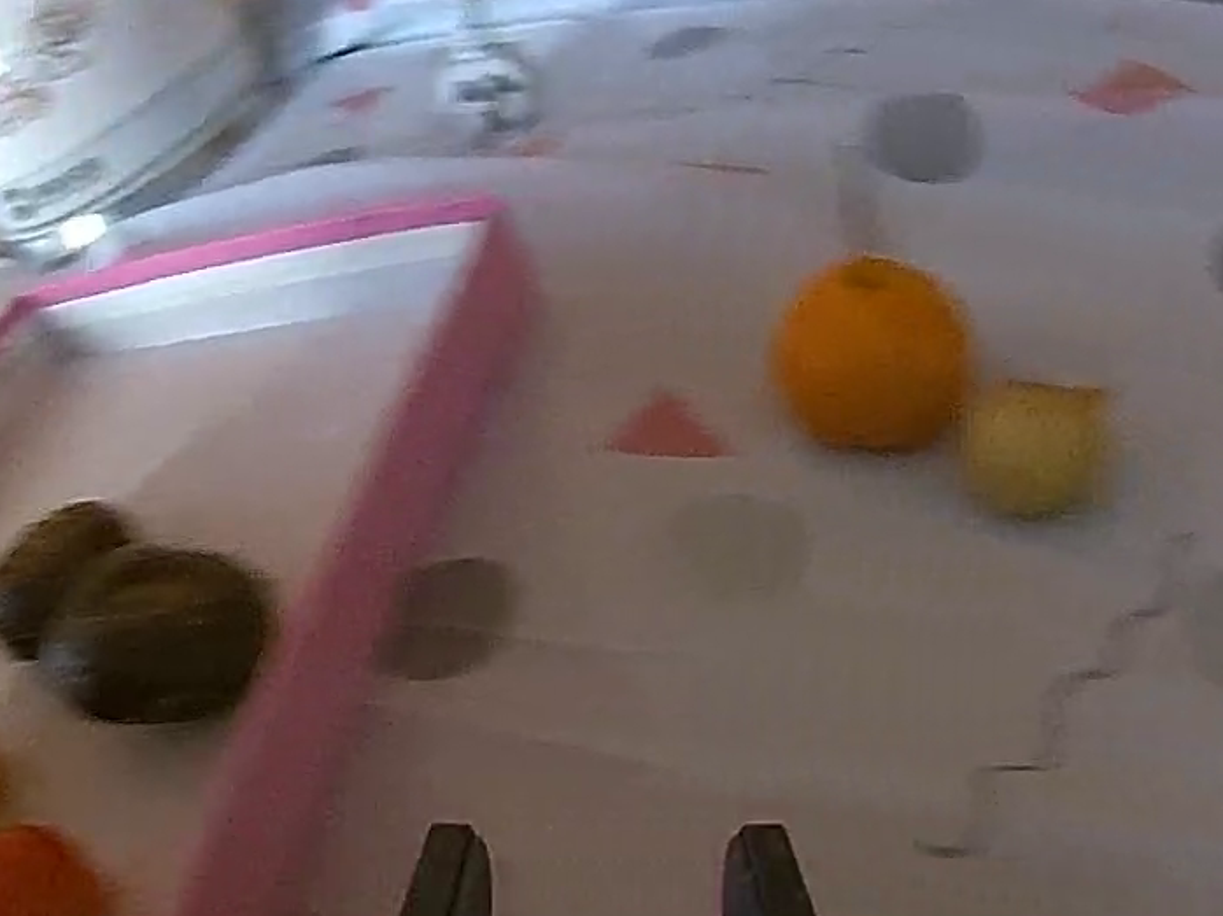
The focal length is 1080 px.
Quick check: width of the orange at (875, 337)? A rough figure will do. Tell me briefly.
In reality, the orange at (875, 337) is 4 cm wide.
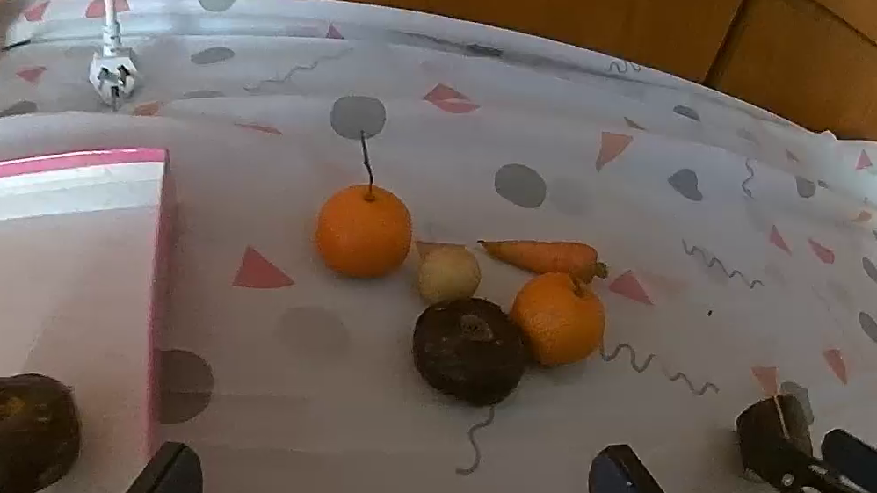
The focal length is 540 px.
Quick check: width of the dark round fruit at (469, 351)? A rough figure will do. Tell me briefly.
In reality, the dark round fruit at (469, 351) is 4 cm wide.
